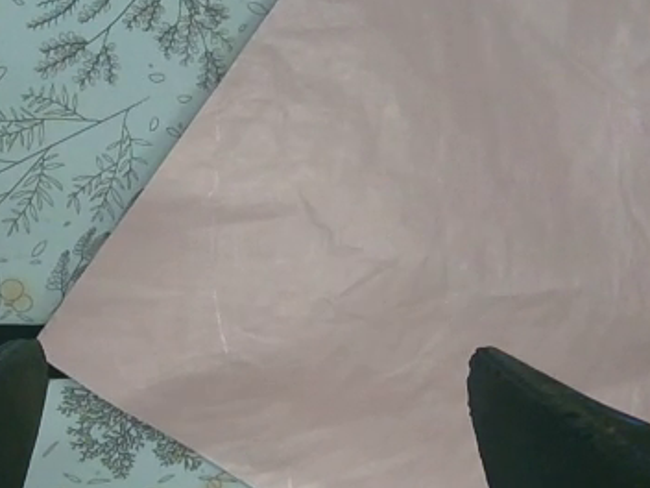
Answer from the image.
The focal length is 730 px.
### Is the point at (82, 294) nearer to the camera than the point at (342, 204), or the other way round?
The point at (82, 294)

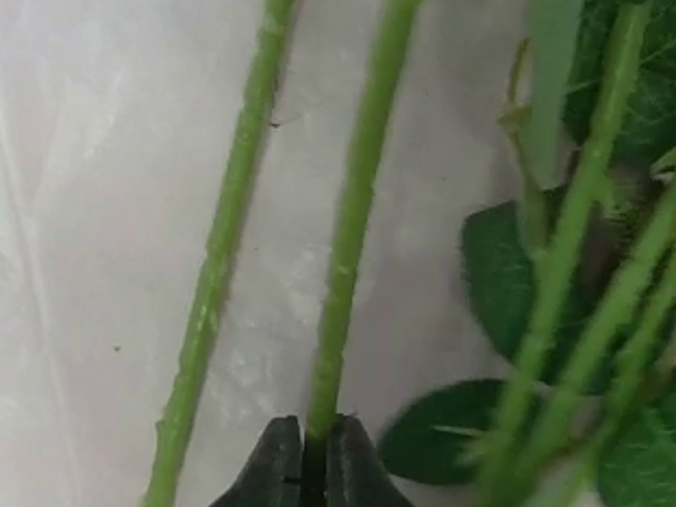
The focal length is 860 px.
### Is the point at (440, 275) nearer to the camera than the point at (255, 499), or the other way round?
The point at (255, 499)

